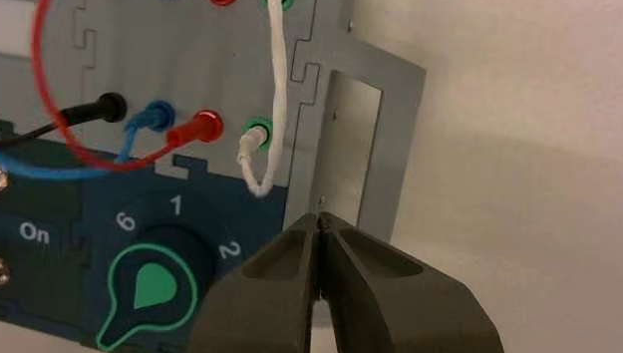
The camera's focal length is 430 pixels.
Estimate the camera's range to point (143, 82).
179 millimeters
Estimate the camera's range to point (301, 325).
74 millimeters
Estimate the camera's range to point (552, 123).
181 millimeters
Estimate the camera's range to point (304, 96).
171 millimeters
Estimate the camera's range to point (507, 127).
184 millimeters
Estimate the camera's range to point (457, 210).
196 millimeters
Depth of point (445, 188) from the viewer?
194 millimeters
